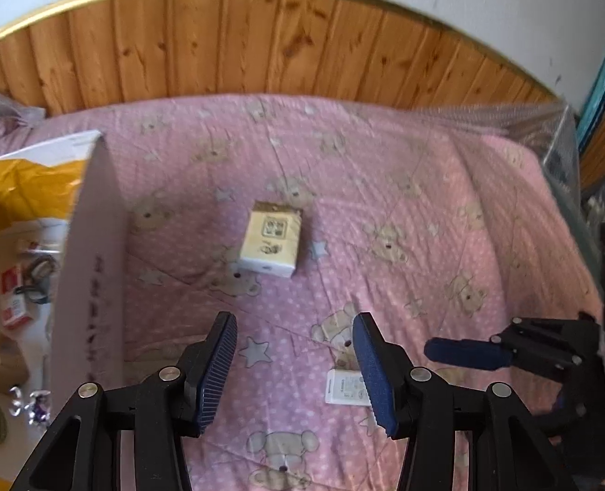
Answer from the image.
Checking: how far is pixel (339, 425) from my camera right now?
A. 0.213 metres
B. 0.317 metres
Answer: A. 0.213 metres
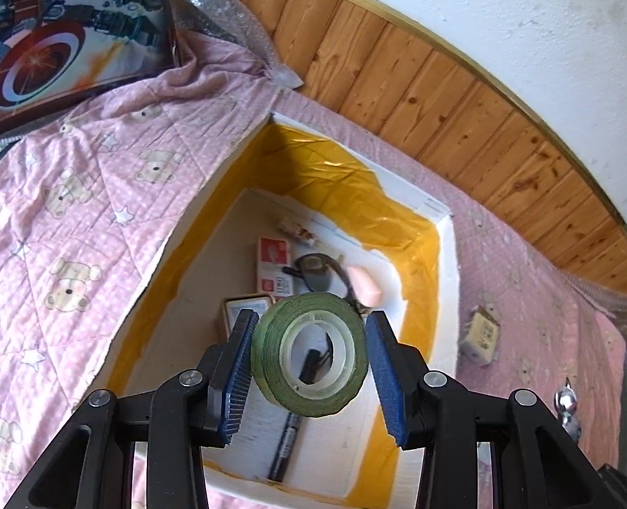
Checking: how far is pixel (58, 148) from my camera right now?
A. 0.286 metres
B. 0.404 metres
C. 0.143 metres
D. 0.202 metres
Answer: A. 0.286 metres
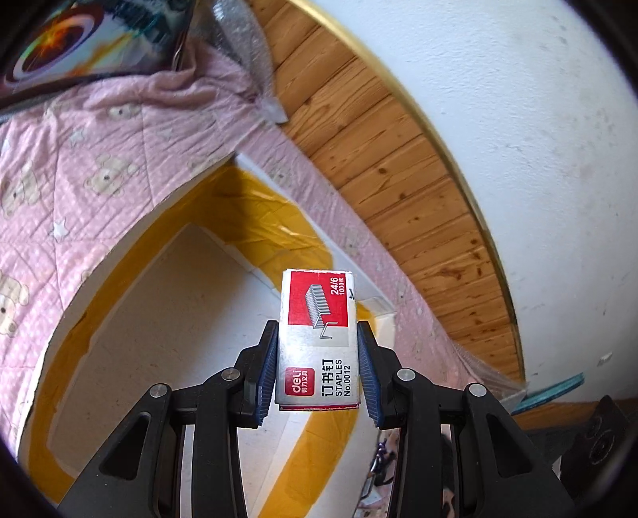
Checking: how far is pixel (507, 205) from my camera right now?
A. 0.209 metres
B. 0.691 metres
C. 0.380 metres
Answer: C. 0.380 metres
